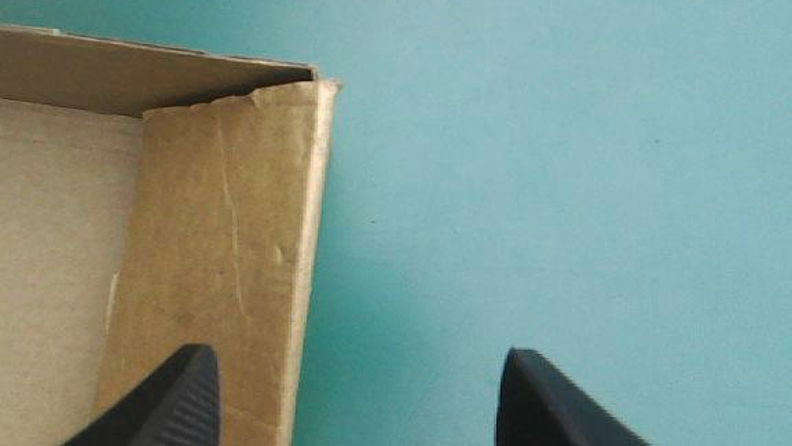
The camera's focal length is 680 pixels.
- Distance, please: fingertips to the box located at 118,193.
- Approx. 177mm
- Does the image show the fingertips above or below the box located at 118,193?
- Below
